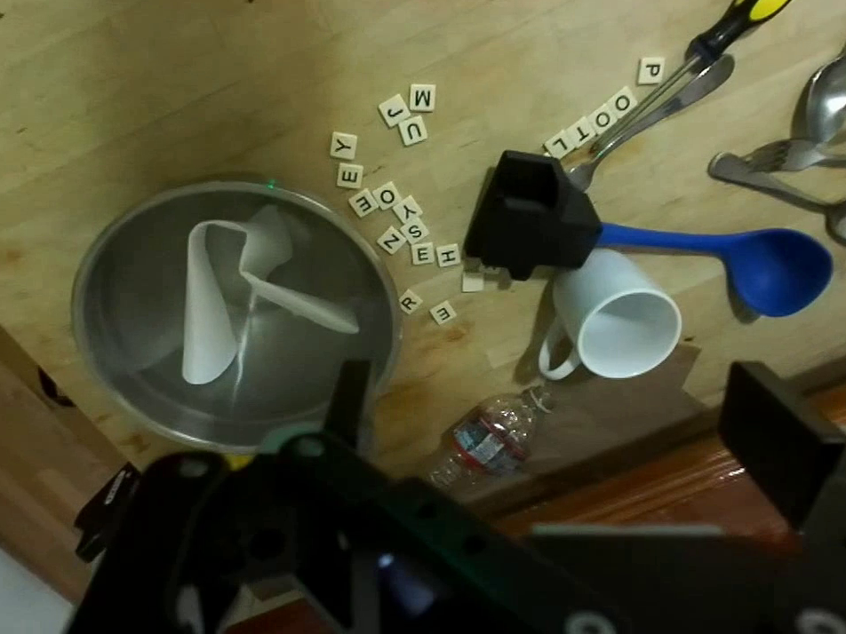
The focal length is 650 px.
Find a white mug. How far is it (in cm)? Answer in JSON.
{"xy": [621, 339], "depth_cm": 54.3}
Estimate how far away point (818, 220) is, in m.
0.583
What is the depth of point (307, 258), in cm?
53.8
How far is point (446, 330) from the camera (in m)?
0.594
